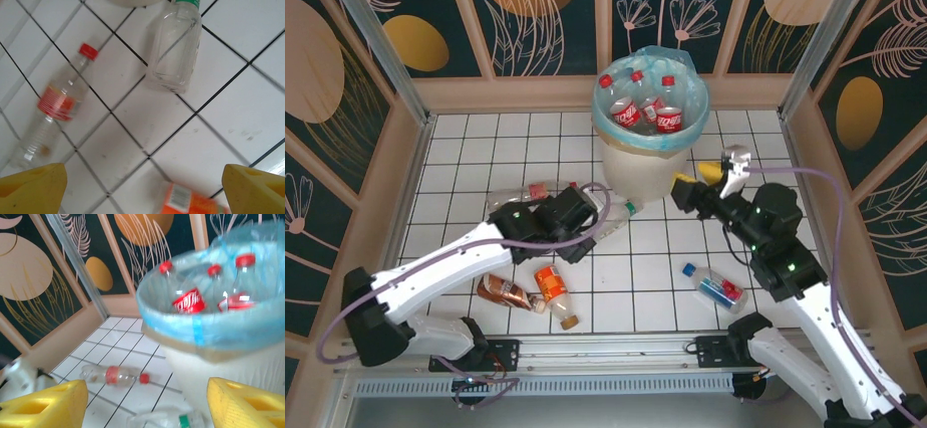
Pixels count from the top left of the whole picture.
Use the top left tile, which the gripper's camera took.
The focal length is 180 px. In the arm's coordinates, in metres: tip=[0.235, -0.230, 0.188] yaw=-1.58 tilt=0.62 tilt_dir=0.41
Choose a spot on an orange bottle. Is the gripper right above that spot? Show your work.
Orange bottle: pixel (191, 200)
Spot straight below the gripper: (177, 141)
Gap right in the picture ≈ 0.021 m
Gap up in the picture ≈ -0.066 m
Picture right, in the arm's axes = (cos(yaw), sin(yaw)) = (cos(-1.58), sin(-1.58)) = (-0.009, -1.000)
Picture up, in the arm's axes = (-sin(yaw), cos(yaw)) = (1.000, -0.009)
Move = gap right × picture right + gap up × picture up = 0.021 × (-0.009, -1.000) + (-0.066) × (1.000, -0.009) = (-0.066, -0.020) m
Goal = tip + move = (0.235, -0.230) + (-0.066, -0.020) = (0.169, -0.250) m
Length of the move = √((-0.066)² + (-0.020)²) = 0.069 m
Lined up (within 0.02 m)? 0.069 ≥ 0.02, so no
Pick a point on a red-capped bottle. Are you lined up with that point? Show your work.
Red-capped bottle: pixel (53, 111)
Spot straight below the gripper: (177, 141)
Gap right in the picture ≈ -0.185 m
Gap up in the picture ≈ 0.046 m
Picture right, in the arm's axes = (cos(yaw), sin(yaw)) = (cos(-1.58), sin(-1.58)) = (-0.009, -1.000)
Picture up, in the arm's axes = (-sin(yaw), cos(yaw)) = (1.000, -0.009)
Move = gap right × picture right + gap up × picture up = -0.185 × (-0.009, -1.000) + 0.046 × (1.000, -0.009) = (0.048, 0.185) m
Goal = tip + move = (0.235, -0.230) + (0.048, 0.185) = (0.283, -0.045) m
Length of the move = √(0.048² + 0.185²) = 0.191 m
Lined up (within 0.02 m)? 0.191 ≥ 0.02, so no
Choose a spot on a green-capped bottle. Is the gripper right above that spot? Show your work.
Green-capped bottle: pixel (175, 49)
Spot straight below the gripper: (177, 141)
Gap right in the picture ≈ 0.005 m
Gap up in the picture ≈ 0.124 m
Picture right, in the arm's axes = (cos(yaw), sin(yaw)) = (cos(-1.58), sin(-1.58)) = (-0.009, -1.000)
Picture up, in the arm's axes = (-sin(yaw), cos(yaw)) = (1.000, -0.009)
Move = gap right × picture right + gap up × picture up = 0.005 × (-0.009, -1.000) + 0.124 × (1.000, -0.009) = (0.124, -0.006) m
Goal = tip + move = (0.235, -0.230) + (0.124, -0.006) = (0.359, -0.236) m
Length of the move = √(0.124² + (-0.006)²) = 0.124 m
Lined up (within 0.02 m)? 0.124 ≥ 0.02, so no
